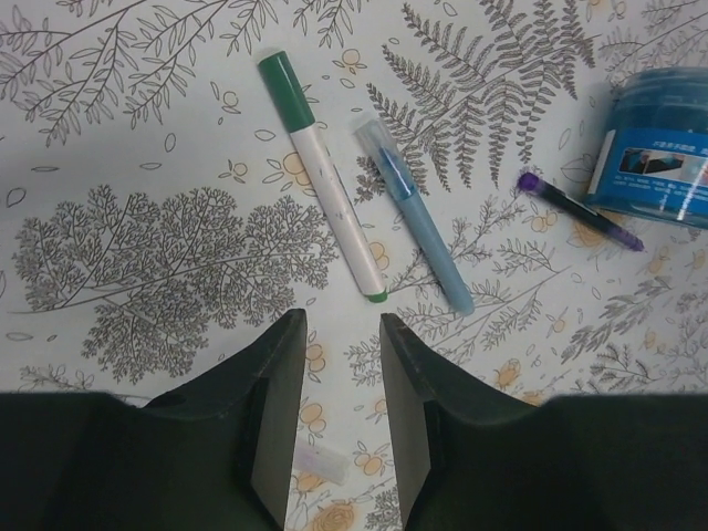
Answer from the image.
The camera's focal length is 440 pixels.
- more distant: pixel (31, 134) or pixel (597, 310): pixel (597, 310)
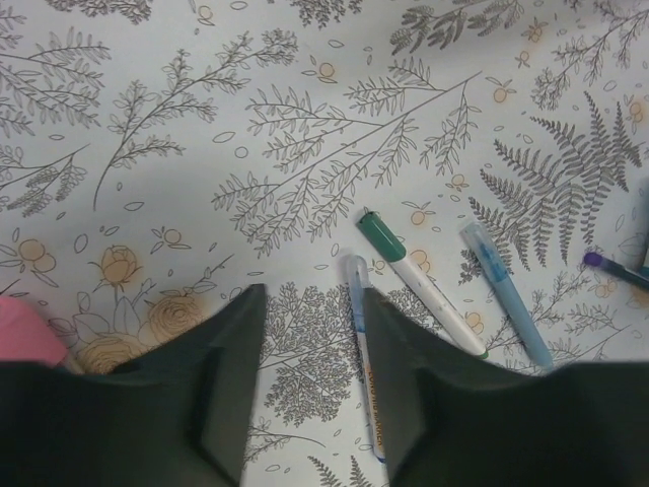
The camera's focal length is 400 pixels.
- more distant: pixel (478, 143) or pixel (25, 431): pixel (478, 143)
